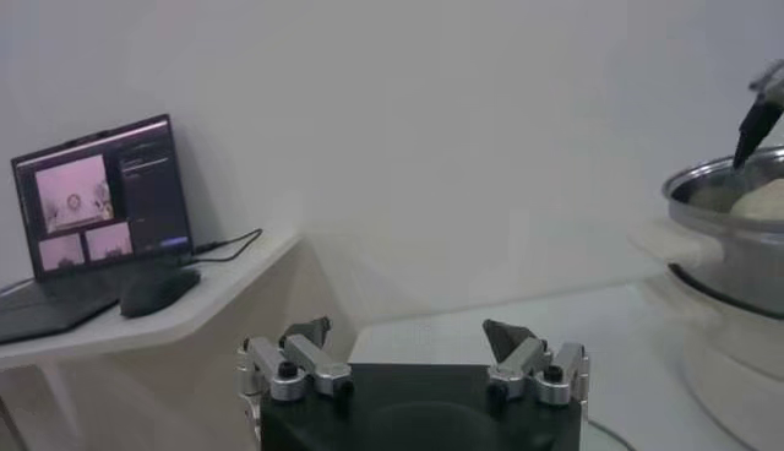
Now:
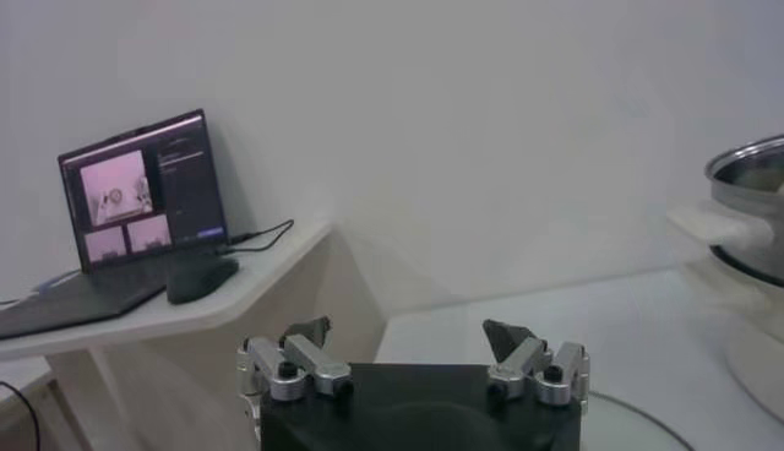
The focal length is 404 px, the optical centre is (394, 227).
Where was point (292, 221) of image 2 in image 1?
[260, 230]
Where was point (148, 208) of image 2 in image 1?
[108, 216]
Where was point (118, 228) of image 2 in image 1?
[75, 235]
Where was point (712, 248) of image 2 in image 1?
[670, 265]
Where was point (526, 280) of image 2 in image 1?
[495, 292]
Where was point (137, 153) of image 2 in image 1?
[98, 158]
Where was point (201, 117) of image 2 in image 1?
[167, 122]
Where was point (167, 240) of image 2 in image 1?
[128, 249]
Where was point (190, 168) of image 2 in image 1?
[154, 174]
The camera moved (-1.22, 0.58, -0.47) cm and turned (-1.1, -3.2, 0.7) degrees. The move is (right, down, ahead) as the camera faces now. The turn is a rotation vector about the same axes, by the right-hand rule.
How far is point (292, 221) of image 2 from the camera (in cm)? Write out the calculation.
In image 1: (260, 230)
Lens distortion: small
Without the rotation = (260, 230) rotated by (1.1, 3.2, -0.7) degrees = (285, 224)
Parallax in x = 285 - 292 = -7 px, too small to triangulate
Depth by eye ≈ 74.8 cm
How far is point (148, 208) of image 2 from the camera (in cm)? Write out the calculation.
In image 1: (108, 216)
Lens distortion: small
Without the rotation = (108, 216) rotated by (1.1, 3.2, -0.7) degrees = (140, 212)
Parallax in x = 140 - 148 = -8 px, too small to triangulate
Depth by eye ≈ 75.2 cm
